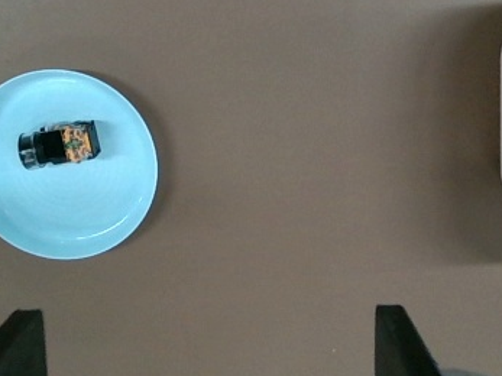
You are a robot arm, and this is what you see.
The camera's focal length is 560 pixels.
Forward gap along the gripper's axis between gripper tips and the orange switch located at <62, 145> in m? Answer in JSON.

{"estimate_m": 0.345}

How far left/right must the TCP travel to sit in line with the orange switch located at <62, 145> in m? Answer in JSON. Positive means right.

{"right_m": -0.159}

